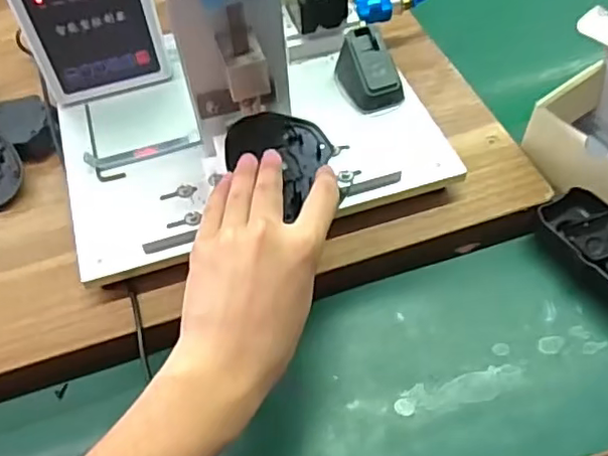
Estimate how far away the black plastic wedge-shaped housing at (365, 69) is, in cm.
51.0
